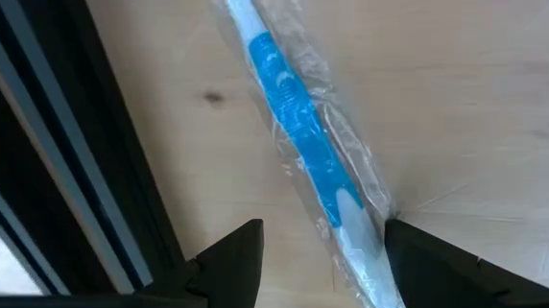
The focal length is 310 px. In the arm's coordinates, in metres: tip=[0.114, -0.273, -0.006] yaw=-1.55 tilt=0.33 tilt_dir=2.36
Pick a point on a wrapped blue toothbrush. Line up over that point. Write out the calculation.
Wrapped blue toothbrush: at (306, 162)
Spot straight below the gripper: (325, 223)
Error right in the picture ≈ -0.007 m
Error up in the picture ≈ 0.024 m
Picture right, in the arm's axes = (cos(yaw), sin(yaw)) = (cos(-1.55), sin(-1.55)) = (0.021, -1.000)
Picture up, in the arm's axes = (-sin(yaw), cos(yaw)) = (1.000, 0.021)
Move = error right × picture right + error up × picture up = -0.007 × (0.021, -1.000) + 0.024 × (1.000, 0.021) = (0.024, 0.008) m
Goal = tip + move = (0.114, -0.273) + (0.024, 0.008) = (0.138, -0.265) m
Distance to move = √(0.024² + 0.008²) = 0.025 m
Lined up before moving (within 0.02 m)? 0.025 ≥ 0.02, so no
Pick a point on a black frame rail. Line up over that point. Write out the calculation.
Black frame rail: at (91, 191)
Spot straight below the gripper: (325, 223)
Error right in the picture ≈ -0.090 m
Error up in the picture ≈ 0.006 m
Picture right, in the arm's axes = (cos(yaw), sin(yaw)) = (cos(-1.55), sin(-1.55)) = (0.021, -1.000)
Picture up, in the arm's axes = (-sin(yaw), cos(yaw)) = (1.000, 0.021)
Move = error right × picture right + error up × picture up = -0.090 × (0.021, -1.000) + 0.006 × (1.000, 0.021) = (0.004, 0.090) m
Goal = tip + move = (0.114, -0.273) + (0.004, 0.090) = (0.118, -0.183) m
Distance to move = √(0.004² + 0.090²) = 0.090 m
Lined up before moving (within 0.02 m)? 0.090 ≥ 0.02, so no
